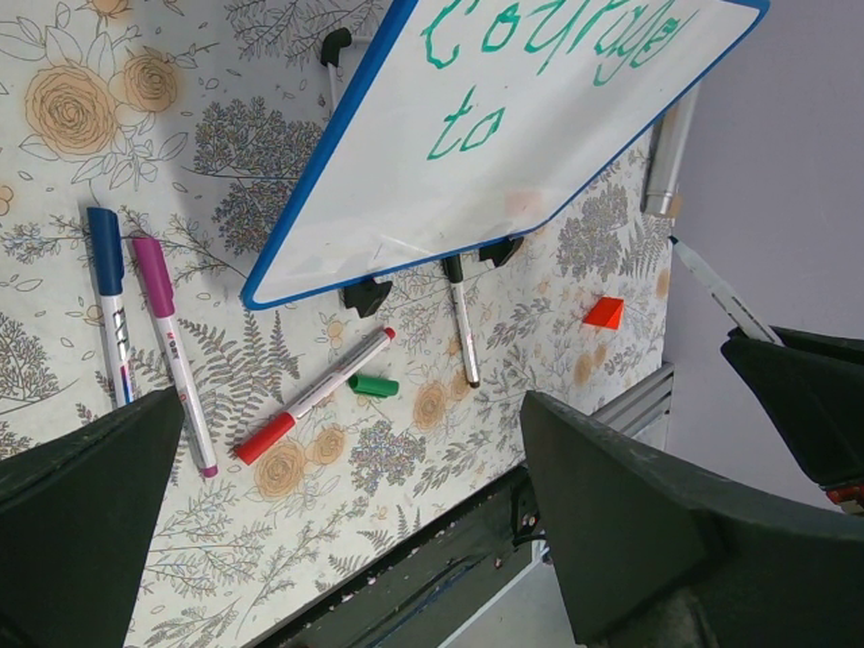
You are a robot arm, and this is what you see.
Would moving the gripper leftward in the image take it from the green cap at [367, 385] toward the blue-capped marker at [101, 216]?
yes
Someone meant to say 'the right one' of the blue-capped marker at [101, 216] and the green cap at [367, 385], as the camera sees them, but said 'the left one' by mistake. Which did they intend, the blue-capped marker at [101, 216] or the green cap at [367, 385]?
the green cap
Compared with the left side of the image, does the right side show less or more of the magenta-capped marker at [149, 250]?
less
